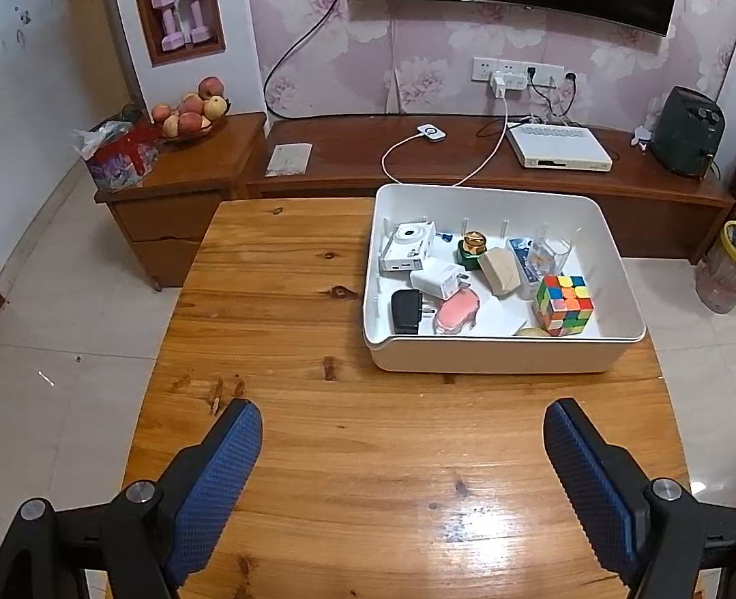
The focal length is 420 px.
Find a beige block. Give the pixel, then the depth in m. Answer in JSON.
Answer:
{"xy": [501, 270], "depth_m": 0.500}

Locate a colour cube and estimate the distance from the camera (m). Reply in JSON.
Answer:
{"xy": [563, 303], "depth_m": 0.439}

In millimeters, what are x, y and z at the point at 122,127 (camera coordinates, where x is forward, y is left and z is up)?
(955, 695, 471)

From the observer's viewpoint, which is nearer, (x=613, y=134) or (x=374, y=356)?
(x=374, y=356)

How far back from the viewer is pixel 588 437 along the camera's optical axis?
3.41 inches

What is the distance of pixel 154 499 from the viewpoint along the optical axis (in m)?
0.074

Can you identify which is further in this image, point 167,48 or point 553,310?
point 167,48

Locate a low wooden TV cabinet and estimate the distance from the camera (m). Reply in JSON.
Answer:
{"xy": [466, 163], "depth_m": 1.182}

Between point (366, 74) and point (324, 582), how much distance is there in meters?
1.389

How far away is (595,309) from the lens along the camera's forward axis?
491 mm

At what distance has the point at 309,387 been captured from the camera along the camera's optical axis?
45.5 centimetres

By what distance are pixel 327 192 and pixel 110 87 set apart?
2.033 m

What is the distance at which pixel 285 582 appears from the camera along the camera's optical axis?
32.4 cm

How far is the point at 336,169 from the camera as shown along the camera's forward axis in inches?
46.78

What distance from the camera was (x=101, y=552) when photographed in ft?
0.208

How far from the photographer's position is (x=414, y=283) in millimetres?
518

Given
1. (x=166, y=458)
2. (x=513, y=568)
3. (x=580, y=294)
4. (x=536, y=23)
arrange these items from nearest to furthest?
(x=513, y=568)
(x=166, y=458)
(x=580, y=294)
(x=536, y=23)

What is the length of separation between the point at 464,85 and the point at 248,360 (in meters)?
1.225

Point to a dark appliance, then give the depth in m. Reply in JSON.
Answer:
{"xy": [688, 130], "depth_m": 1.028}

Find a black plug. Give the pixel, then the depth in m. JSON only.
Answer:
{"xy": [407, 311], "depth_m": 0.484}

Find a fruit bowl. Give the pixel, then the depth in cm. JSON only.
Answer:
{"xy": [189, 113], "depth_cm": 106.9}

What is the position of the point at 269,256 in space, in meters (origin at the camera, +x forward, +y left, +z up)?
(0.583, 0.141, 0.060)

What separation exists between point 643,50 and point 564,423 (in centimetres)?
161.3
